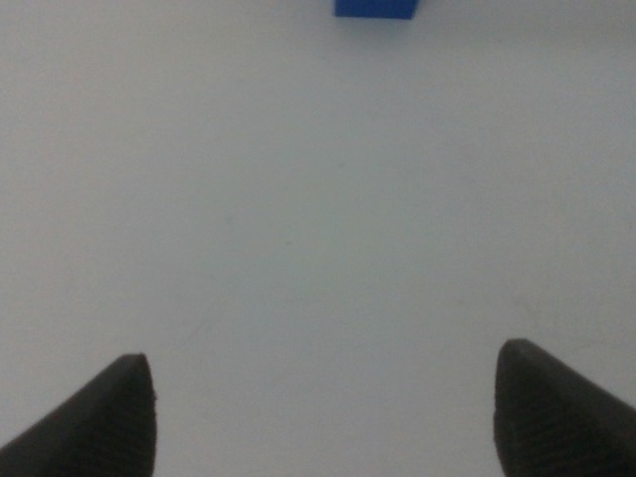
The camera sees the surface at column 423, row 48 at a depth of 14.9 in.
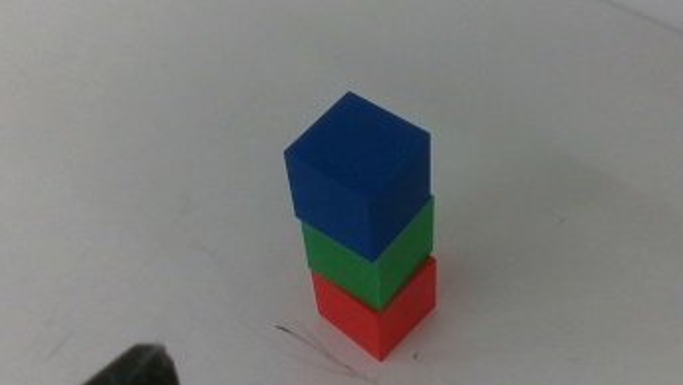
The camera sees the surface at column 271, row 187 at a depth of 23.5 in.
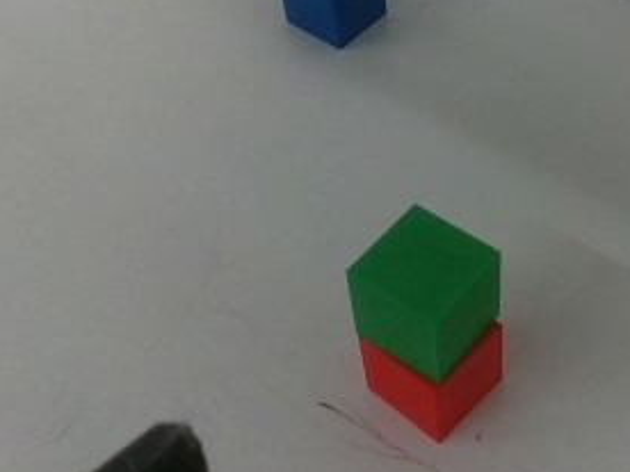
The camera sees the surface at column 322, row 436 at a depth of 20.4 in.
